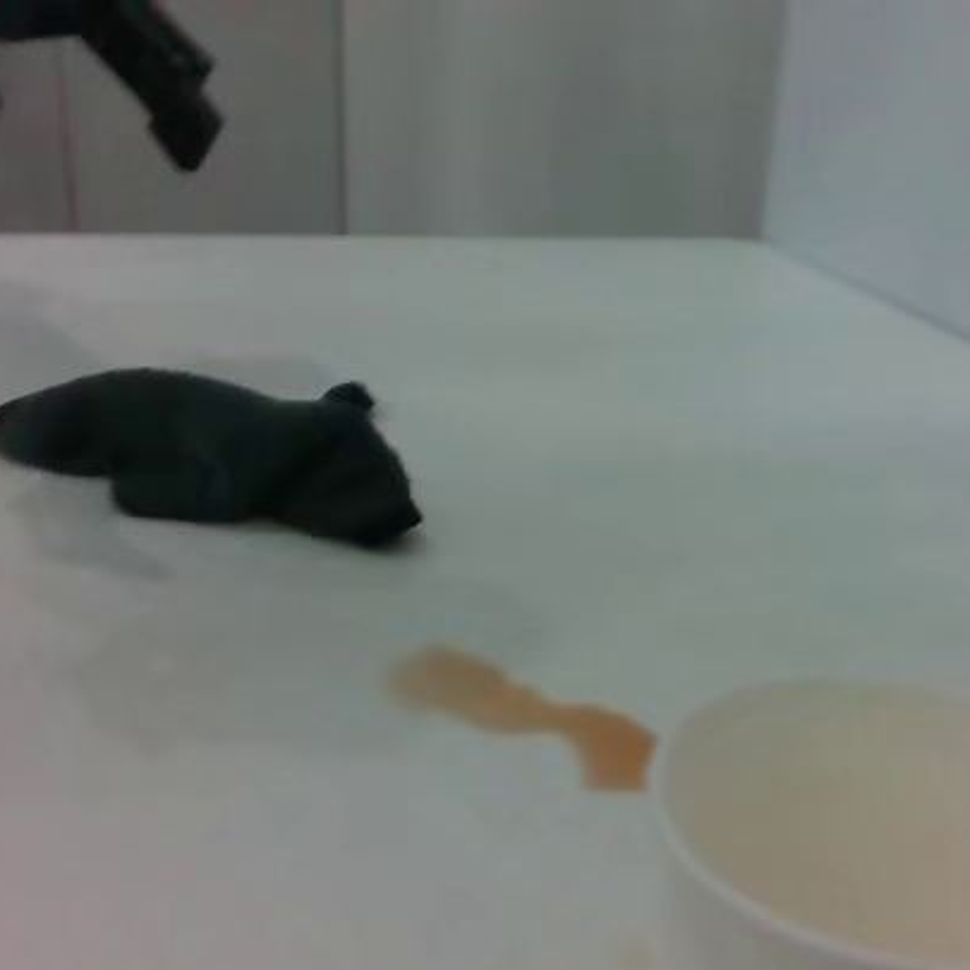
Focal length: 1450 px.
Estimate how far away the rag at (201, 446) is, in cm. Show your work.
Real span ≈ 4.6 cm
Edge pixels: (192, 522), (211, 377)
Apparent span = sqrt((211 - 192)^2 + (522 - 377)^2) = 146 px
Depth = focal length * real span / apparent span = 1450 * 4.6 / 146 = 45.7 cm
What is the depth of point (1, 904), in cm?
28.5
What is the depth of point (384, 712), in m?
0.363
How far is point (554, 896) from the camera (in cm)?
30.4
